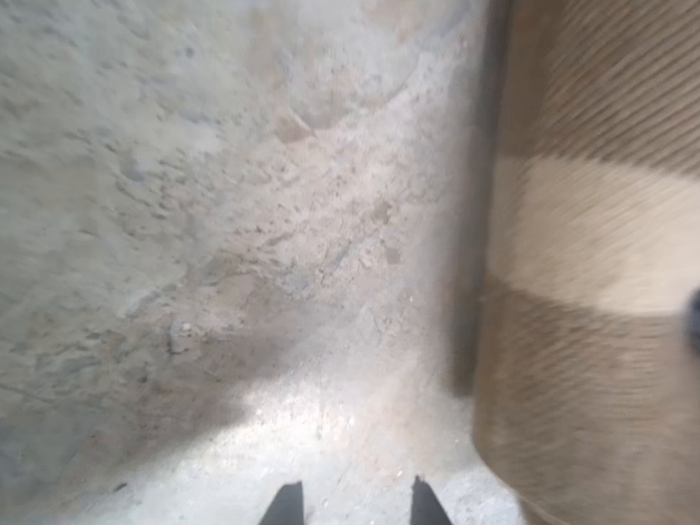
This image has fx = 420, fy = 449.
Query: What's the lateral misalignment of the tan scarf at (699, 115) relative to the jaws?
Result: right 7.2 cm
Query: tcp to the tan scarf along the approach axis, how far
Result: 2.9 cm
Query: In the wrist camera, up or down from the end effector centerline, how far is the tan scarf?
Result: up 7.3 cm
